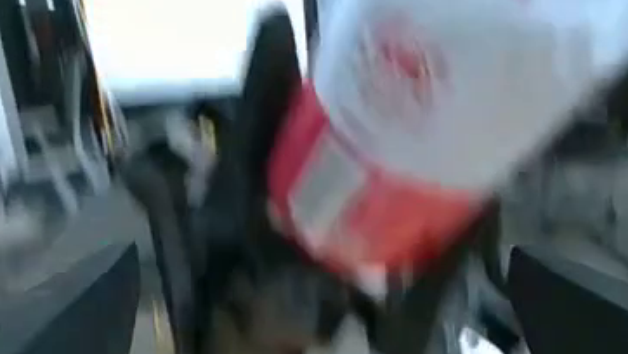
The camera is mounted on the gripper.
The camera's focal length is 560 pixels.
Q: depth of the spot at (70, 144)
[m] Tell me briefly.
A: Depth: 2.75 m.
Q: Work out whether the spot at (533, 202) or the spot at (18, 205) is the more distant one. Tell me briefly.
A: the spot at (533, 202)
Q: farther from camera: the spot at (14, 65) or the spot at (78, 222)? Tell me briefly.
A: It's the spot at (14, 65).
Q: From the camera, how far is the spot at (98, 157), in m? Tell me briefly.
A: Close to 2.77 m.
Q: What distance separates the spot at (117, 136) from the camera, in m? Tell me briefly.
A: Somewhere near 2.80 m.
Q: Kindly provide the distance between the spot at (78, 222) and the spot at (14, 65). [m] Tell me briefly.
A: I get 2.29 m.
